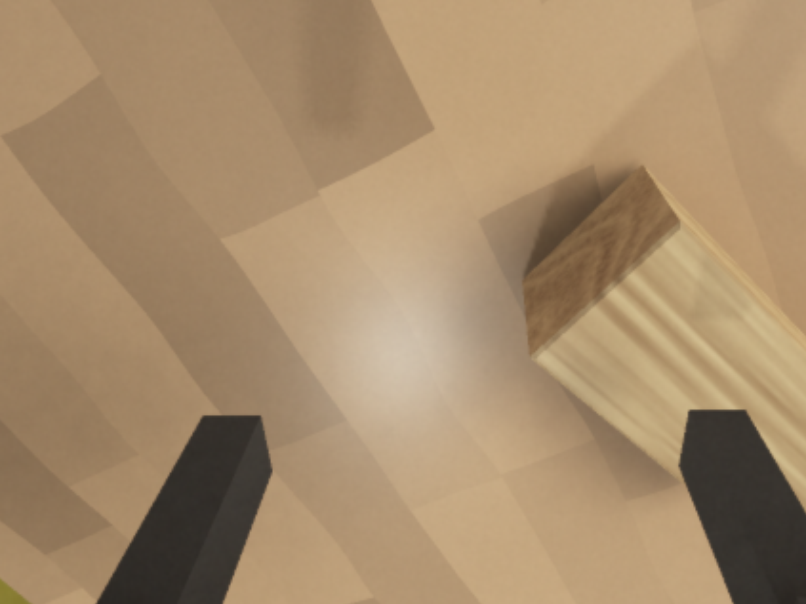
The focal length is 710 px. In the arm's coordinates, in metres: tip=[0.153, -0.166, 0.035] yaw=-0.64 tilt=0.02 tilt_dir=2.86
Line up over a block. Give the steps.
Block: pixel (704, 347)
Spot straight below the gripper: (480, 283)
Error right in the image ~ 0.055 m
Error up in the image ~ 0.005 m (measured parallel to the ground, though from here the point appears below the landing spot)
Image right, in the arm's axes = (cos(yaw), sin(yaw)) = (cos(-0.64), sin(-0.64)) = (0.802, -0.597)
Image up, in the arm's axes = (-sin(yaw), cos(yaw)) = (0.597, 0.802)
Move = error right * image right + error up * image up = 0.055 * (0.802, -0.597) + 0.005 * (0.597, 0.802) = (0.047, -0.029) m
Goal = tip + move = (0.153, -0.166) + (0.047, -0.029) = (0.200, -0.195) m
Length of the move = sqrt(0.047**2 + (-0.029)**2) = 0.055 m
Lined up before moving (within 0.02 m)? 0.055 >= 0.02, so no
